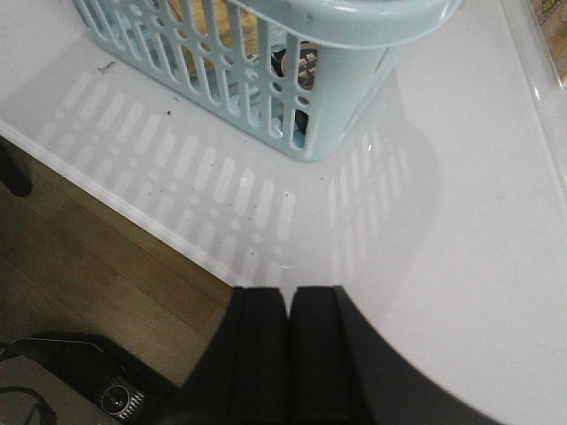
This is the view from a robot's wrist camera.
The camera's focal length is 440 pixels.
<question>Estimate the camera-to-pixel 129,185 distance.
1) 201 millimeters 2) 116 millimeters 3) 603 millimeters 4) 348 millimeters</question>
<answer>4</answer>
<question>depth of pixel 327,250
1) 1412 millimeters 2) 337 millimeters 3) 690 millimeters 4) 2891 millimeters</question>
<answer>2</answer>
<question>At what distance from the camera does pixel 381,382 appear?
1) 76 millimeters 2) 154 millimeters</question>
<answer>1</answer>
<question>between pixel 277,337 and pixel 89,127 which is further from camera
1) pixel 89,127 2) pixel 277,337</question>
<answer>1</answer>
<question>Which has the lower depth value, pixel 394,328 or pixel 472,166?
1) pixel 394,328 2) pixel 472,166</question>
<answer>1</answer>
